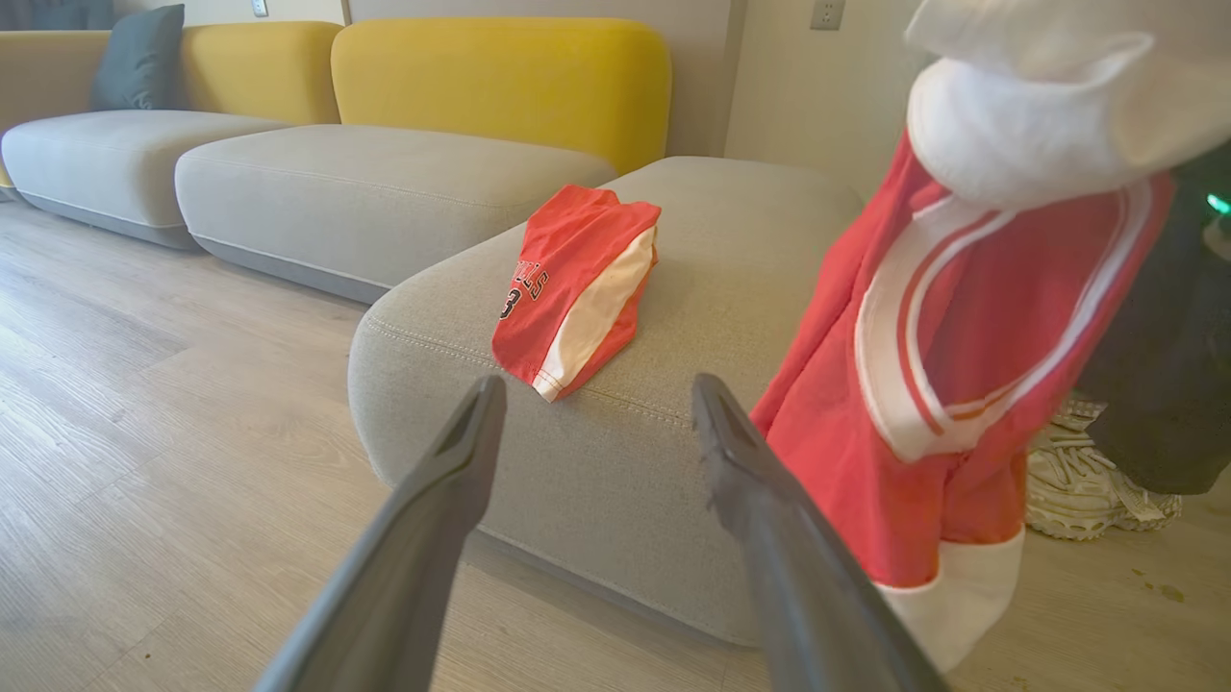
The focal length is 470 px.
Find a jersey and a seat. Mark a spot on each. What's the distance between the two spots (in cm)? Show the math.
Jersey: pixel (577, 289), depth ≈ 41.7 cm
Seat: pixel (740, 239), depth ≈ 63.3 cm
Offset in the image plane ≈ 22.2 cm
Depth offset = 63.3 - 41.7 = 21.6 cm
Total distance = √(offset in the image plane² + depth offset²) = √(22.2² + 21.6²) = 31.0 cm
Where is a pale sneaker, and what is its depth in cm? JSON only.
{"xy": [1088, 470], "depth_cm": 67.5}
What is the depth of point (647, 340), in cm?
43.3
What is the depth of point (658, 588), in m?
0.453
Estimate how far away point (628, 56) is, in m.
1.175
